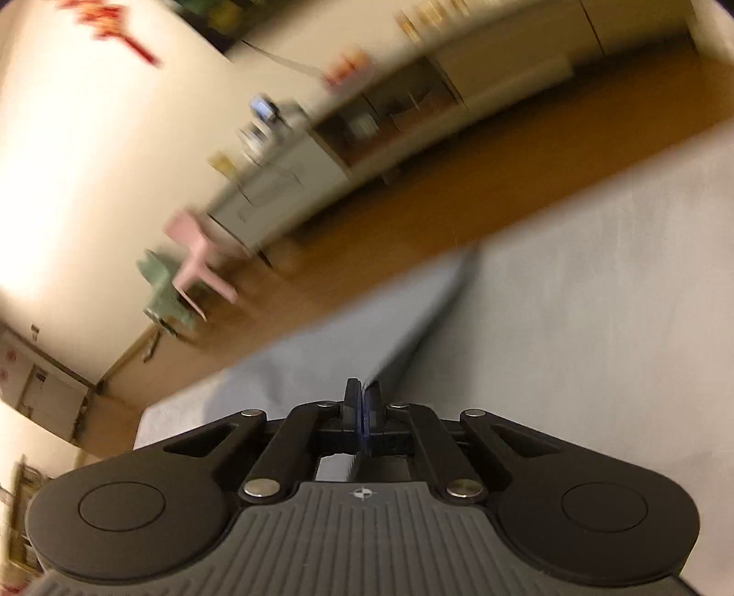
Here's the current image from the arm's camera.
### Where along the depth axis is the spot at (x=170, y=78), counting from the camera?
Roughly 106.6 cm

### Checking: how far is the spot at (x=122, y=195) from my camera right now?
Roughly 150.4 cm

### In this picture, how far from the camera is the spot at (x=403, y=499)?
Roughly 5.4 cm

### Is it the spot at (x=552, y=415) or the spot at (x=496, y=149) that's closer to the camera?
The spot at (x=552, y=415)

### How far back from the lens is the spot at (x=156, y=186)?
Roughly 149.2 cm

